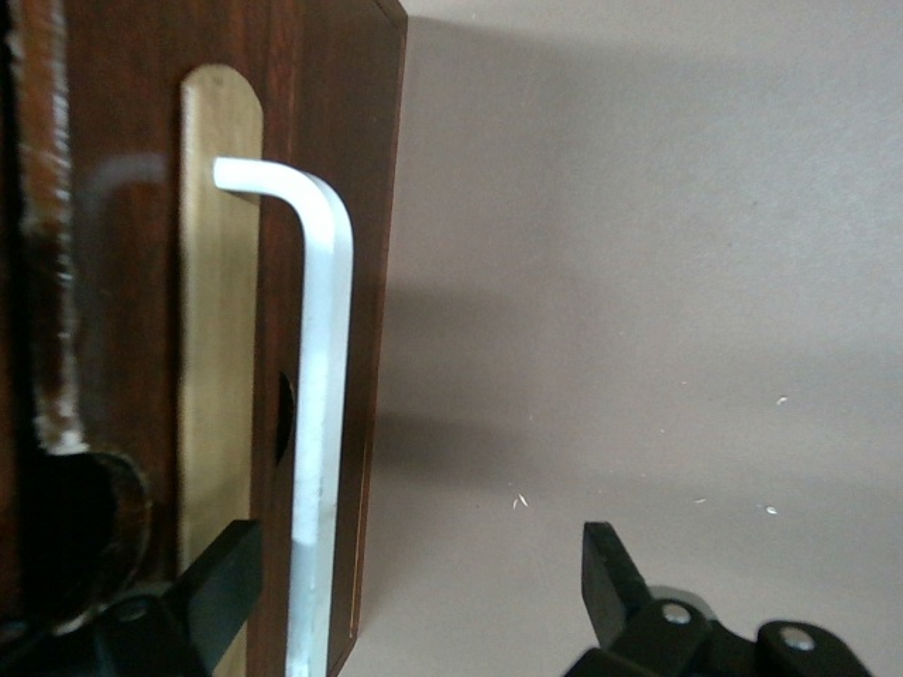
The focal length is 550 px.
**Question:** i need the depth for the white handle
Measure in cm.
**Answer:** 12 cm

**Question:** Quick one: lateral offset from the jaws to the white handle? Measure in cm.
**Answer:** 2 cm to the left

